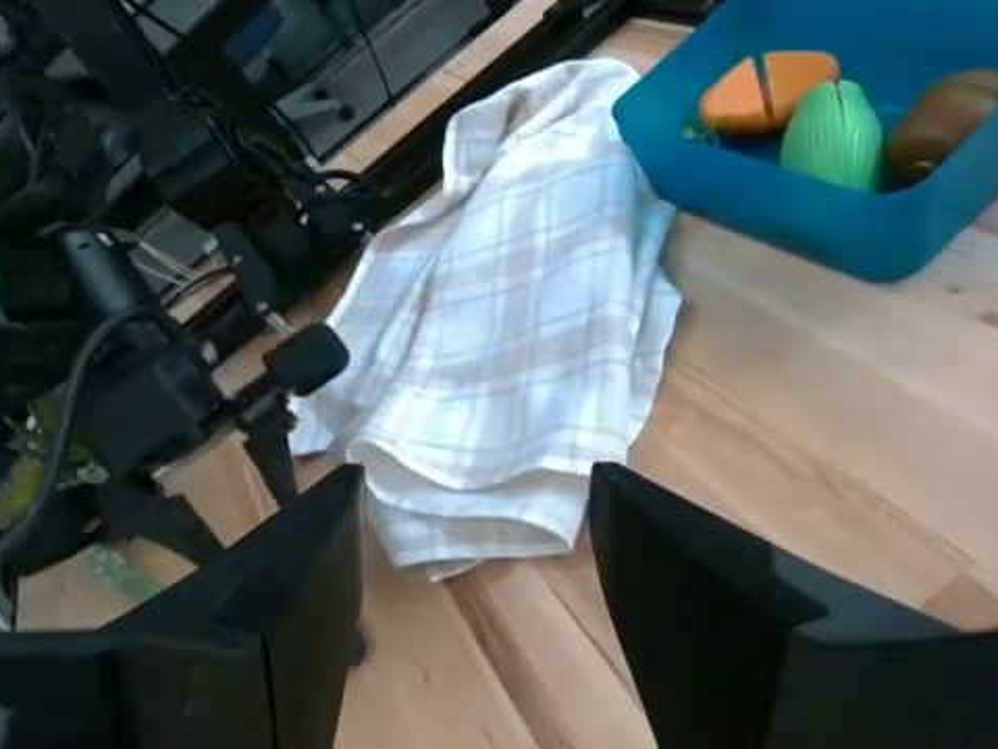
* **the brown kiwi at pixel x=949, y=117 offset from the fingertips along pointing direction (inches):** 9.3
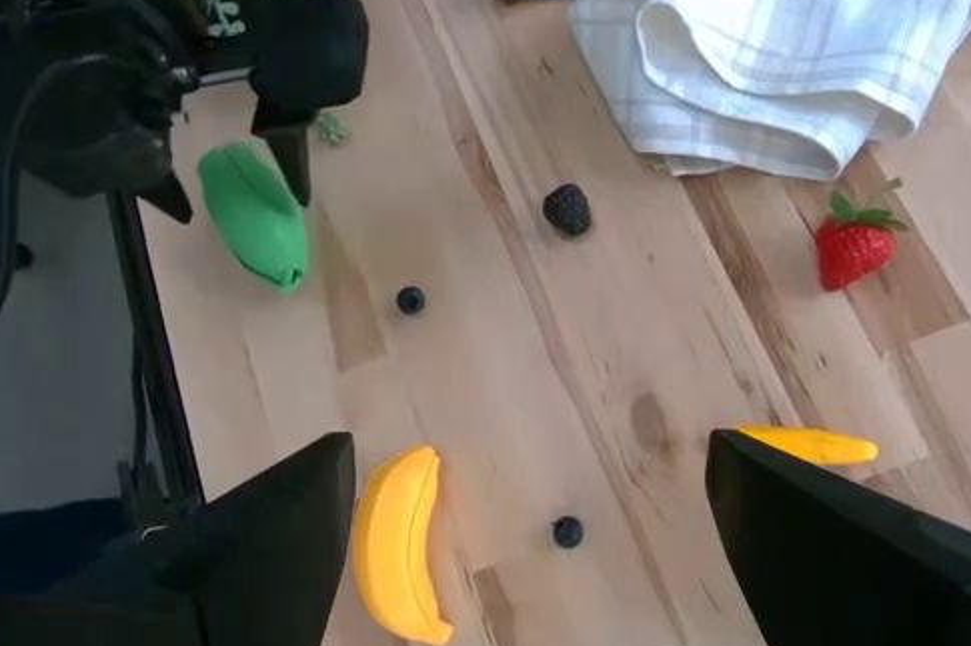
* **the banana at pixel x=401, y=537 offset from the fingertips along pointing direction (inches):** 6.5
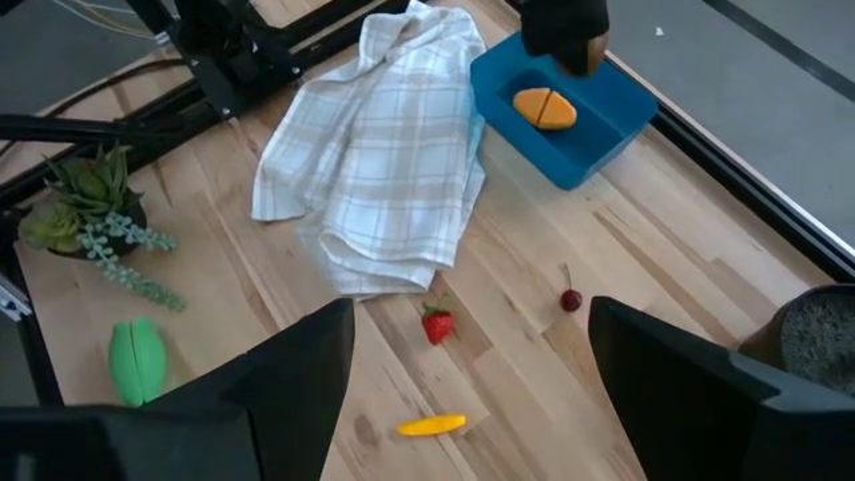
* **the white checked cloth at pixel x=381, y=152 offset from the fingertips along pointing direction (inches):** 16.7
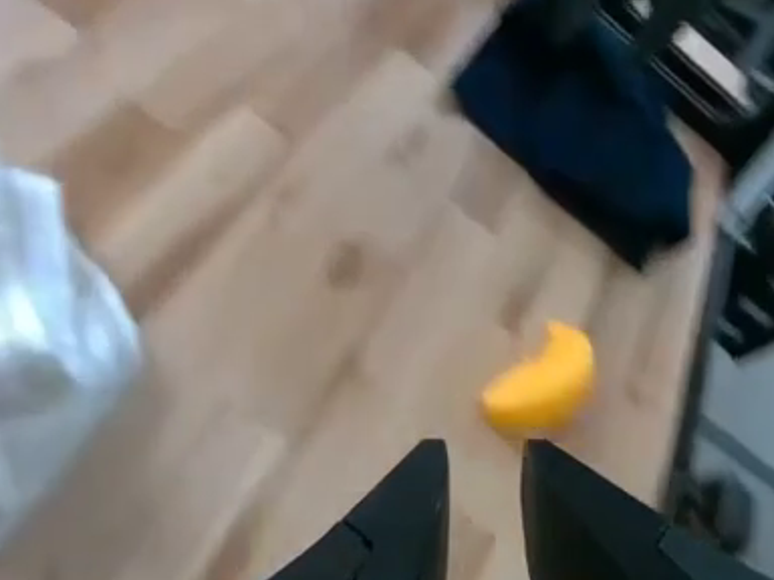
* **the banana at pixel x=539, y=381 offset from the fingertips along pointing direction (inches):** 10.3
